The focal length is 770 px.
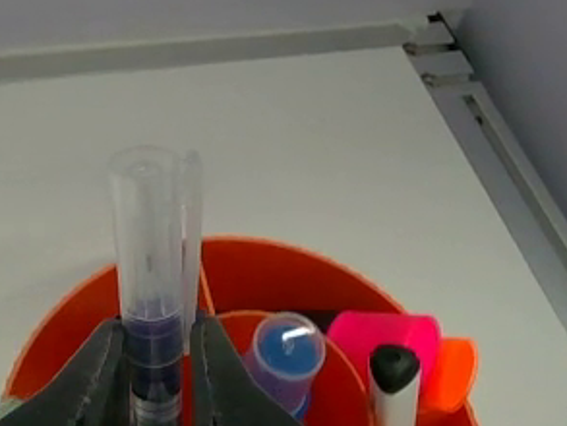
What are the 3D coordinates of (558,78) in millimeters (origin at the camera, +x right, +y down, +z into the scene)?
(158, -78, 470)

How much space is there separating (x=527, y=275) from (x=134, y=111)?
22.5 centimetres

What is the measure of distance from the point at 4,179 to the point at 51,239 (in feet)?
0.14

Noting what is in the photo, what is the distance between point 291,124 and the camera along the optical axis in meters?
0.44

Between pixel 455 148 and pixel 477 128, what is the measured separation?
38 millimetres

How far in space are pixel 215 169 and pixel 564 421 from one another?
0.676ft

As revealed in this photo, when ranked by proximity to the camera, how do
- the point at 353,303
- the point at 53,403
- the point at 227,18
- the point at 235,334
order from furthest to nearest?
the point at 227,18 → the point at 353,303 → the point at 235,334 → the point at 53,403

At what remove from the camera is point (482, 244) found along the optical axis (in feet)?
1.36

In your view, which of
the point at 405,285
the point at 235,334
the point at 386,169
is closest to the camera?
the point at 235,334

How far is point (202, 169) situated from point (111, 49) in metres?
0.10

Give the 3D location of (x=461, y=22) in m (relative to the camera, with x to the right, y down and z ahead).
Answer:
(0.121, -0.131, 0.549)

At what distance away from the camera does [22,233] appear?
35.7 cm

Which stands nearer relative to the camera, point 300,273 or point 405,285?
point 300,273

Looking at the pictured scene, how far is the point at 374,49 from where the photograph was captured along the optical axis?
0.49 meters

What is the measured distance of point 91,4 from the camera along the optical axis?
43.6 centimetres

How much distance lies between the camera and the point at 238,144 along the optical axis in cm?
42.2

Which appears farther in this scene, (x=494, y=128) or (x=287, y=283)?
(x=494, y=128)

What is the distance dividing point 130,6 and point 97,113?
0.247 feet

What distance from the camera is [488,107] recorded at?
0.50 meters

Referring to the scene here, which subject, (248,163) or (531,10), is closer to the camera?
(248,163)

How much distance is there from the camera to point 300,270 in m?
0.27

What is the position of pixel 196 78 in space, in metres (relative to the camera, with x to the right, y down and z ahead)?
(-0.051, -0.078, 0.446)

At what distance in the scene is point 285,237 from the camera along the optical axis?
39.1cm
